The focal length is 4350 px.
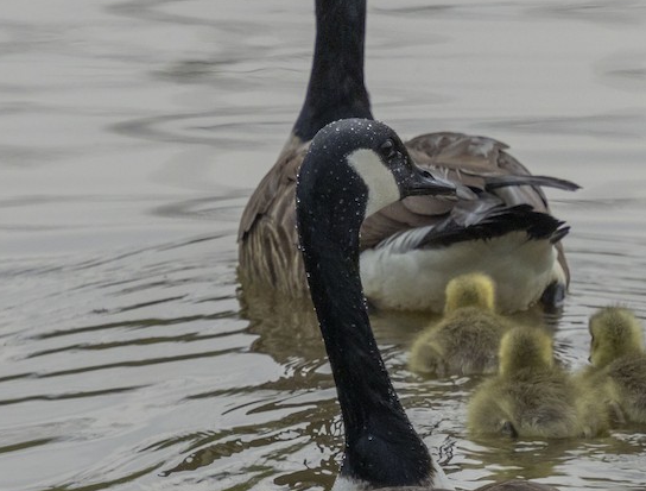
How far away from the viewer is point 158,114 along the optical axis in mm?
30470

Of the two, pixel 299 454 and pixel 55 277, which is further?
pixel 55 277

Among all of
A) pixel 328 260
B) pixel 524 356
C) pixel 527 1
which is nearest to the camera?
pixel 328 260

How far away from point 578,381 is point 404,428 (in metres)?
3.57

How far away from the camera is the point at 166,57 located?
33580mm

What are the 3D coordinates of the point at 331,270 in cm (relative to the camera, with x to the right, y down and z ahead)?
(3, 9, 1487)

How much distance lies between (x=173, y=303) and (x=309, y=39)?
41.1 ft

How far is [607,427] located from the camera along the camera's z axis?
17.6 m

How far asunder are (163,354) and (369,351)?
214 inches

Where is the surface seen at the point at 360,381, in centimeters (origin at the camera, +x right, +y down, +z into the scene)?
(13, 45, 1458)

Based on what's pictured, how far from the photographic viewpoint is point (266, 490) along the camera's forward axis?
1616 cm

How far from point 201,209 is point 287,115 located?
13.1 feet

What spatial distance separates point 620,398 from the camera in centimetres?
1756

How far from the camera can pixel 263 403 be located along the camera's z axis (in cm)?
1844

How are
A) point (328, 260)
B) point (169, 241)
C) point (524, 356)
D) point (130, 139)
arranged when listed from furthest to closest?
point (130, 139) → point (169, 241) → point (524, 356) → point (328, 260)

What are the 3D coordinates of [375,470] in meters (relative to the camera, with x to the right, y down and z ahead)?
(0.17, 0.73, 14.13)

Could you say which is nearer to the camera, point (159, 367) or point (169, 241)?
point (159, 367)

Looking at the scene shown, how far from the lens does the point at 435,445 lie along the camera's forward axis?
17.4 meters

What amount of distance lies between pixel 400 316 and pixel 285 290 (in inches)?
24.2

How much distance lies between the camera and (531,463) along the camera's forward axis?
16674mm

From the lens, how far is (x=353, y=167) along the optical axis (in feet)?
48.5

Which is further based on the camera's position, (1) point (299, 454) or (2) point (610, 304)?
(2) point (610, 304)

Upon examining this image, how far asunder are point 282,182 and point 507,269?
79.3 inches
